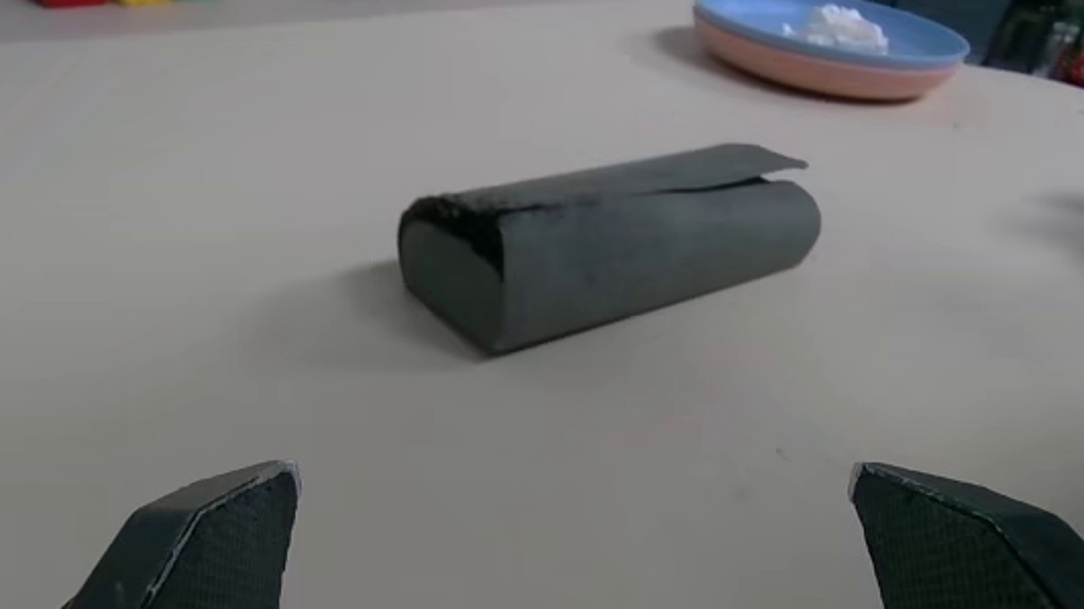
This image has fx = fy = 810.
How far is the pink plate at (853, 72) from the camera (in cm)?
53.3
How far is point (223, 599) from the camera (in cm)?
7.7
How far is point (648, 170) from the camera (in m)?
0.298
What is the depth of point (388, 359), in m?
0.245
